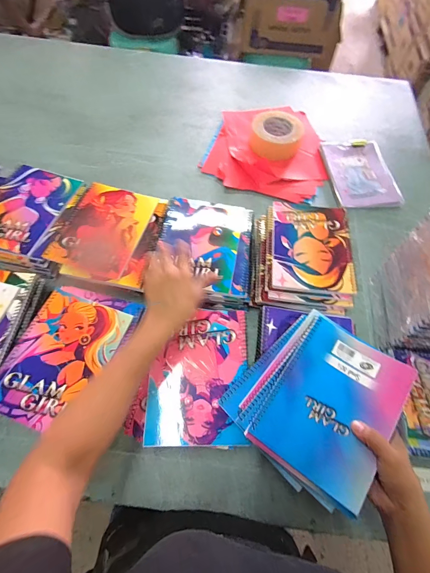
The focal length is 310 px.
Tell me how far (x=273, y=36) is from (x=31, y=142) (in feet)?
4.465

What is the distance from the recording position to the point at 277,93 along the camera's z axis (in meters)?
0.972

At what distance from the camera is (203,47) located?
6.844 feet

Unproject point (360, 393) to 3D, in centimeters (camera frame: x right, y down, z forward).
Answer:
(19.6, 14.4, 41.2)

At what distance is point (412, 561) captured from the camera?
332mm

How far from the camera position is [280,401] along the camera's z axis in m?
0.410

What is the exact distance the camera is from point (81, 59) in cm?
103.4

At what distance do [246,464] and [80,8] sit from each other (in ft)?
9.140

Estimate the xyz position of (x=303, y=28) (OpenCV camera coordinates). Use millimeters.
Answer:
(441, -1280, 1519)

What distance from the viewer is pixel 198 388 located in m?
0.452

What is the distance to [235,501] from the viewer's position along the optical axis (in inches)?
17.85

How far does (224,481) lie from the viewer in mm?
465

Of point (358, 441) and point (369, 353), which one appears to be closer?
point (358, 441)

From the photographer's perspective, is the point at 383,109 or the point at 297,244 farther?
the point at 383,109

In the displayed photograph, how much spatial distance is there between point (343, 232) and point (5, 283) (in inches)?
24.63

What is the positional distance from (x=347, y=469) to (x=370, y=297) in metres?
0.346

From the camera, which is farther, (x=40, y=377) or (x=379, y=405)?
(x=40, y=377)

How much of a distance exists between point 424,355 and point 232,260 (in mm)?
361

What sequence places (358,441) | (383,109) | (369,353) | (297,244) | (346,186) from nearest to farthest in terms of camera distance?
(358,441), (369,353), (297,244), (346,186), (383,109)

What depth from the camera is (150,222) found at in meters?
0.600

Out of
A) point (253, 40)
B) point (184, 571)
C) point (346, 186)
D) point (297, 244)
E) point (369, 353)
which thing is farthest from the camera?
point (253, 40)

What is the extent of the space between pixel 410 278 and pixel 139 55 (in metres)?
1.099

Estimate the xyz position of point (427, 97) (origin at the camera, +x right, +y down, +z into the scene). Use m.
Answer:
(1.327, -1.182, 1.914)
